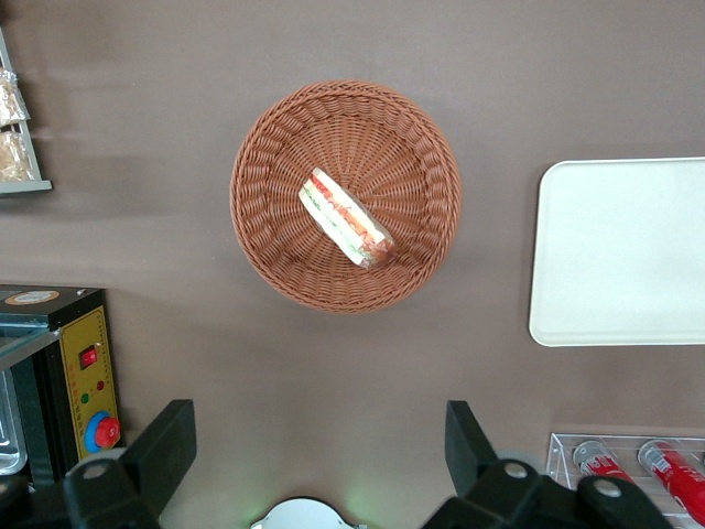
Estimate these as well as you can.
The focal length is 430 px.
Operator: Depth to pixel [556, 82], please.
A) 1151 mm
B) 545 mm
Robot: B)
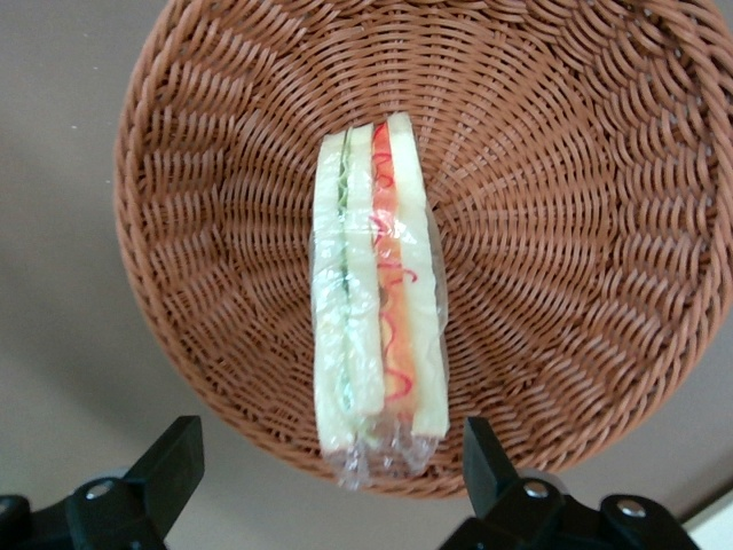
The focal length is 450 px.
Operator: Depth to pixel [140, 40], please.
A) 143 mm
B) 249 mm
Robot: B)
